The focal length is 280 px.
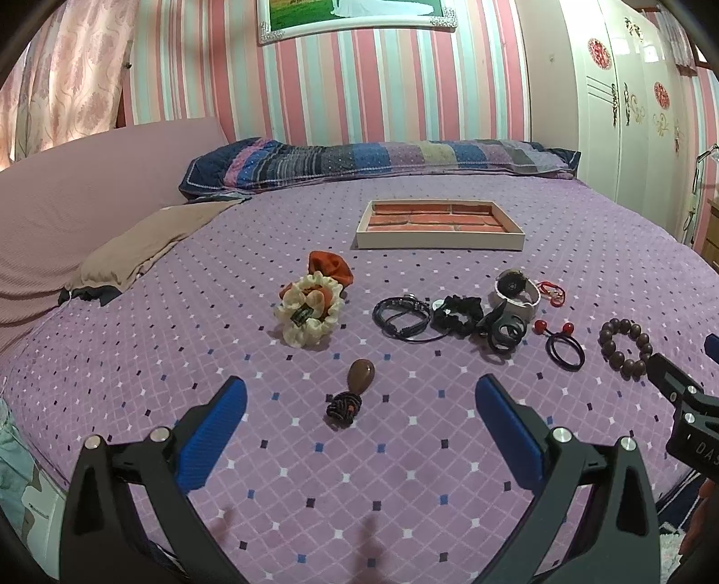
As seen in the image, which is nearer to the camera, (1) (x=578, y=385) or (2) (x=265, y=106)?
(1) (x=578, y=385)

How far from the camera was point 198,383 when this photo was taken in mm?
265

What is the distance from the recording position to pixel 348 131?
169.4 centimetres

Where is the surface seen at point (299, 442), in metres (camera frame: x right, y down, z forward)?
(-0.053, 0.133, 0.215)

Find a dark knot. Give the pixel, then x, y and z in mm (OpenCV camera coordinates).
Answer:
[344,408], at (-13, 101, 226)

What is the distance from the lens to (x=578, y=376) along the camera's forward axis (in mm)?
221

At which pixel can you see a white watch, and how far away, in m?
[517, 290], 0.350 m

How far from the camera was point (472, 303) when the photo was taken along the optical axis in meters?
0.326

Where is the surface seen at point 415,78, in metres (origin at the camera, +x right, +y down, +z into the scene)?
(0.383, -1.454, 1.455)

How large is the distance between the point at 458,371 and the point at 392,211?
54.5cm

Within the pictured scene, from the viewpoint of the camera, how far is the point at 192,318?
1.223 ft

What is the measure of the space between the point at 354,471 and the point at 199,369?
21.3 centimetres

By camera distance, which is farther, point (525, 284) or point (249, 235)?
point (249, 235)

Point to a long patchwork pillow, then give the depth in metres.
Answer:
(382,163), 1.207 metres

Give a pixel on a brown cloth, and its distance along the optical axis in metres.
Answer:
(147, 242), 0.687 metres

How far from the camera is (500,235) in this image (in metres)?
0.472

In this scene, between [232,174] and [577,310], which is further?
[232,174]

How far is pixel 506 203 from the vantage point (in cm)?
76.0

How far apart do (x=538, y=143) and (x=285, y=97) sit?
72.13 inches

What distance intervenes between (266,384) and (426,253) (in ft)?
1.180

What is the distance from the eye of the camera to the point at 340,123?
1.662 meters

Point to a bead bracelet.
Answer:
(626,348)
